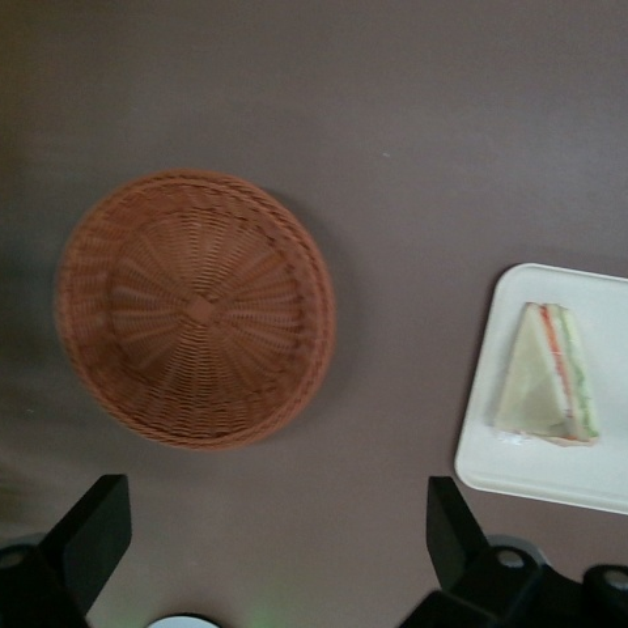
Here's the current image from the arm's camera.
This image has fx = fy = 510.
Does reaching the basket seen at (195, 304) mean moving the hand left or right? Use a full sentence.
The basket seen at (195, 304) is positioned to the gripper's left.
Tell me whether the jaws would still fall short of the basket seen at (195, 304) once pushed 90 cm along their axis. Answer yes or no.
No
